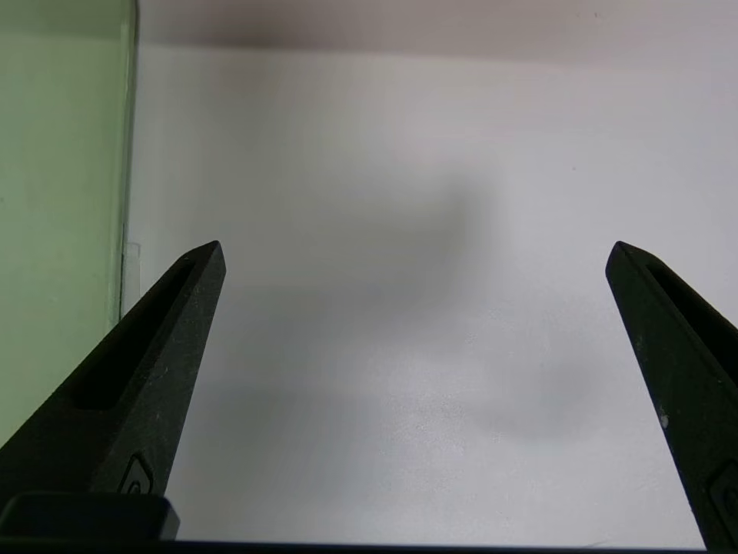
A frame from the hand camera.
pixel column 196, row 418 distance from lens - 21.2 cm
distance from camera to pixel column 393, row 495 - 21.2 cm
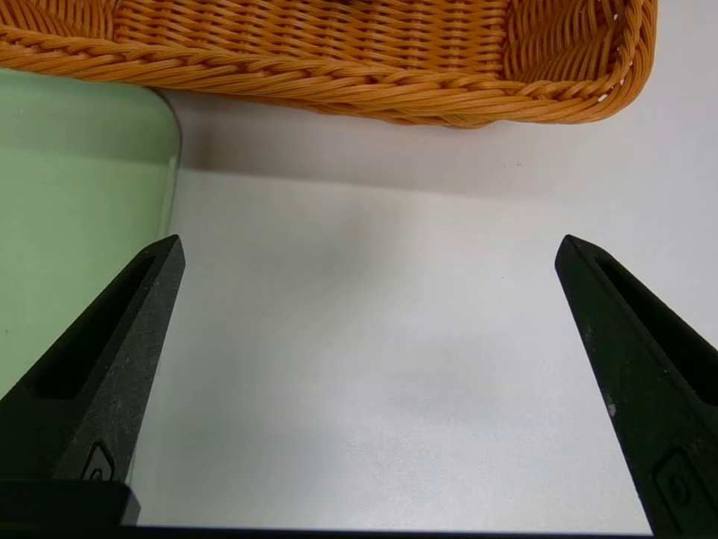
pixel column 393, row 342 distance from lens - 26.8 cm
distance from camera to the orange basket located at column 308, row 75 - 19.6 cm
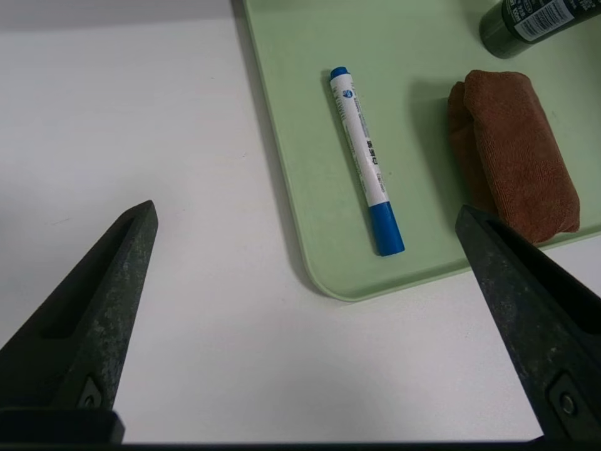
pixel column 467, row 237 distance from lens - 12.2 cm
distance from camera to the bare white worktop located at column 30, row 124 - 24.5 cm
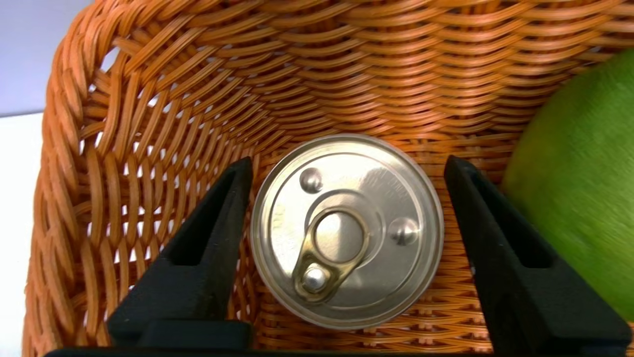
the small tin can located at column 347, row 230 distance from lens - 11.3 cm
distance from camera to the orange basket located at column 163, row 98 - 11.2 cm
